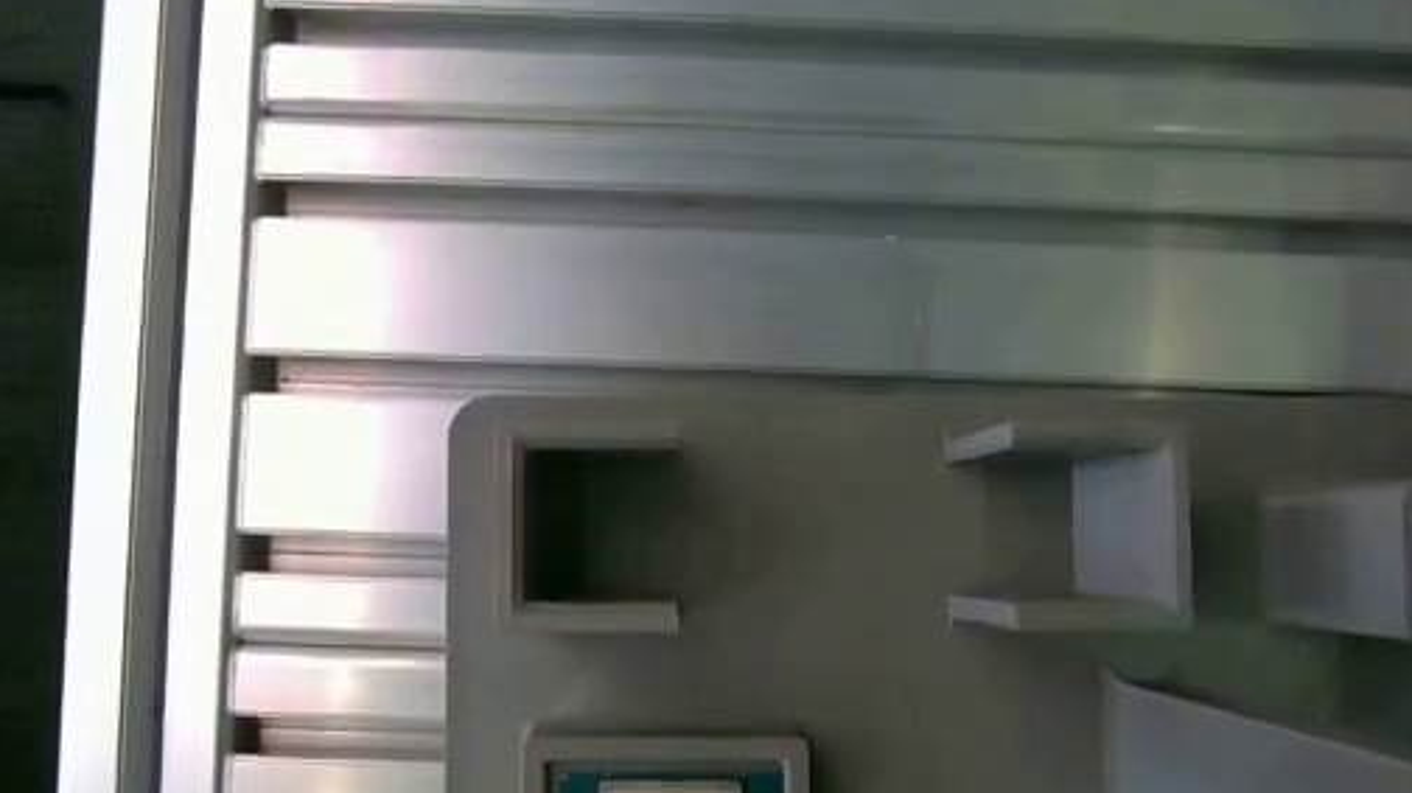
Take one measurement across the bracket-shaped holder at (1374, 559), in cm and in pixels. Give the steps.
Real size ≈ 2.9 cm
Opposite edges: (1388, 483), (1388, 637)
Size in pixels = 637 - 483 = 154 px
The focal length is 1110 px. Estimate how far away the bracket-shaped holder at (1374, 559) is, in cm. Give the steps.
Depth = focal length · real size / size in pixels = 1110 · 2.9 / 154 = 20.9 cm
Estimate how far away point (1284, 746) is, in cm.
17.7
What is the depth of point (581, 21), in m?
0.25
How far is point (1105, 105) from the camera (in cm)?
25.0
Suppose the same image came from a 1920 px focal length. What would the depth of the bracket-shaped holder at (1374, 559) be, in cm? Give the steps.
Depth = focal length · real size / size in pixels = 1920 · 2.9 / 154 = 36.2 cm
